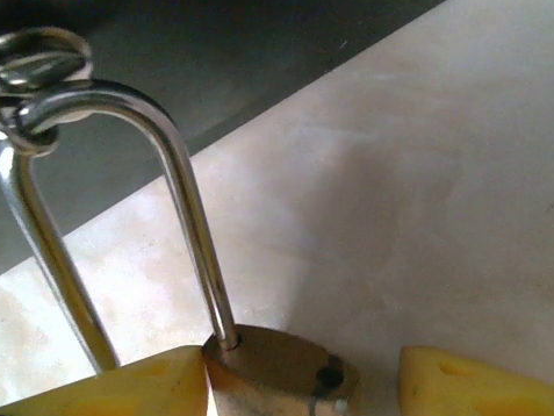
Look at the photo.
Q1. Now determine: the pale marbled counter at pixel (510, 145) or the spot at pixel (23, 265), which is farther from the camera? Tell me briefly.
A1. My answer is the spot at pixel (23, 265).

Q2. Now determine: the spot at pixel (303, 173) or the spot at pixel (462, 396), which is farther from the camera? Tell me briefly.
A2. My answer is the spot at pixel (303, 173).

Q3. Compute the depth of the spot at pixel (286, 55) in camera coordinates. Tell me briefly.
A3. Depth: 8.5 cm.

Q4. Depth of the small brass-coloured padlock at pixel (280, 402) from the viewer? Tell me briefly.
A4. I'd estimate 8.3 cm.

